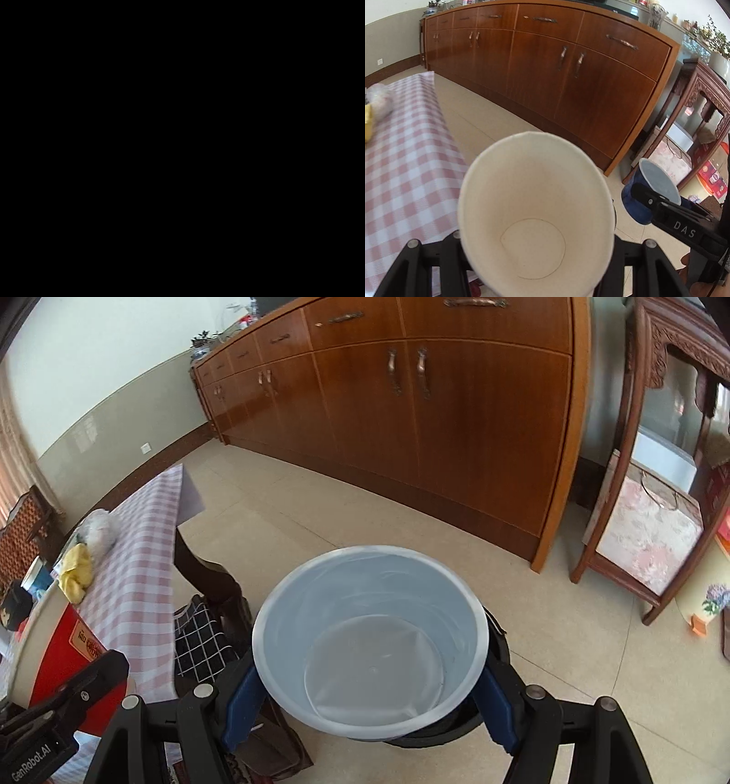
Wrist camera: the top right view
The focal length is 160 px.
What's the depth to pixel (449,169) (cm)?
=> approximately 16.1 cm
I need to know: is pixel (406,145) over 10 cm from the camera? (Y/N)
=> Y
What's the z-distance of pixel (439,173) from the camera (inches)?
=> approximately 5.7 in
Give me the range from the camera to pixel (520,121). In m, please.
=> approximately 1.028 m
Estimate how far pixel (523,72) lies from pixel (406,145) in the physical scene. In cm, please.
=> approximately 81.0 cm
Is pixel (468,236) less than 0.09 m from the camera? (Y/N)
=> Y
